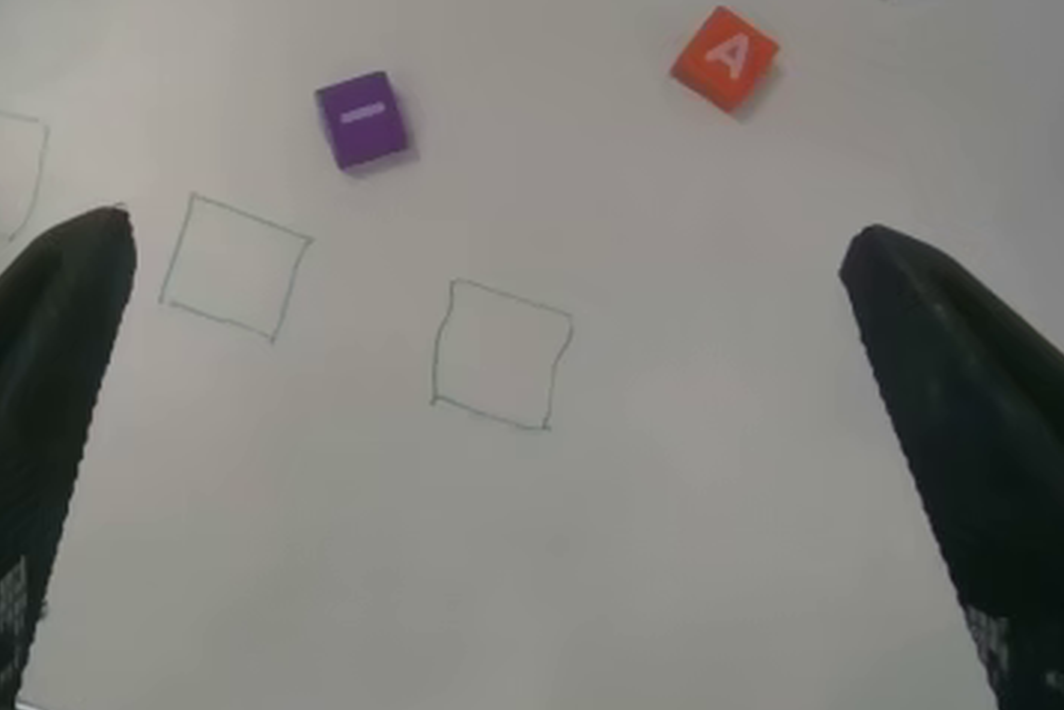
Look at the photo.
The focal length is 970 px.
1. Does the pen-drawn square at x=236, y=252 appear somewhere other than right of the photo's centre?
yes
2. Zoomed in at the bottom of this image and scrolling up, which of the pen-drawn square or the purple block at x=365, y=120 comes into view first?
the pen-drawn square
